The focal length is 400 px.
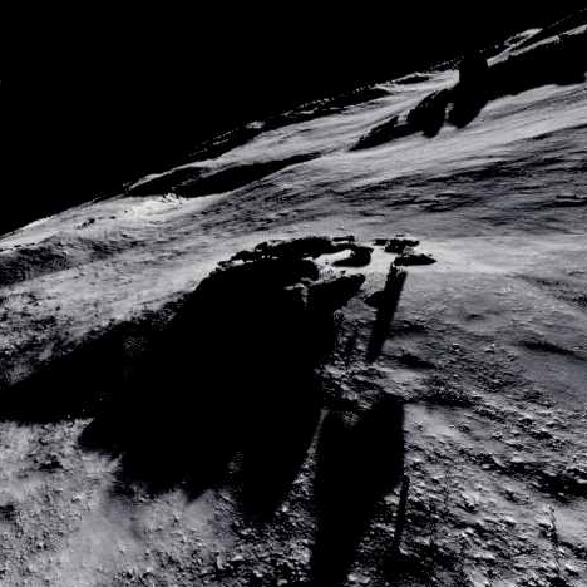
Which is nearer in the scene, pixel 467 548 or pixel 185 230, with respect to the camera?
pixel 467 548

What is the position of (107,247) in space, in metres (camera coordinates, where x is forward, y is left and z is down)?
(31.95, 15.58, -3.86)

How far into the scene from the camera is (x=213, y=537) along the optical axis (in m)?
5.74

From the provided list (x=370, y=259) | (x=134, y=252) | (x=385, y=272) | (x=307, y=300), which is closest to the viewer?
(x=307, y=300)

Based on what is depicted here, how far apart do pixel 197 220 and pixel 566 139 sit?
2405cm

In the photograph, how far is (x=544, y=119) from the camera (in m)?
26.2

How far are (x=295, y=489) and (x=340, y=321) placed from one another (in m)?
4.49

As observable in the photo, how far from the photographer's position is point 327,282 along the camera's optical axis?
995 centimetres

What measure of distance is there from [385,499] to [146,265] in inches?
819

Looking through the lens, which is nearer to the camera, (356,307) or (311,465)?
(311,465)

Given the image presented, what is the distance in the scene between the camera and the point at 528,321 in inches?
353

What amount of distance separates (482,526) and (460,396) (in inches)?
98.4

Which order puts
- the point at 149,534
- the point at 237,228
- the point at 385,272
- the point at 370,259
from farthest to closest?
the point at 237,228 > the point at 370,259 > the point at 385,272 > the point at 149,534

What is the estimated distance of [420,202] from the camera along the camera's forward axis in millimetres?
17538

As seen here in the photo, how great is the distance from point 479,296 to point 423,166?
50.9 ft

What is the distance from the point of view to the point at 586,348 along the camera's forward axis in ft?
26.8

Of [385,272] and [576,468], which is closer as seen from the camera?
[576,468]

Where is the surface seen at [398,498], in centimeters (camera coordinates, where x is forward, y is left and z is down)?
(563, -137, 273)

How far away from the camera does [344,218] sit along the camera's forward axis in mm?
18460

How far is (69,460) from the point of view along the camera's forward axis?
7.94 metres

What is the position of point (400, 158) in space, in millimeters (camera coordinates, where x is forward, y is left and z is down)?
(27288, -7010, -9035)

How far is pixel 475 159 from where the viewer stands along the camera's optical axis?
21.1m

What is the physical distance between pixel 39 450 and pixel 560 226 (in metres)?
15.0
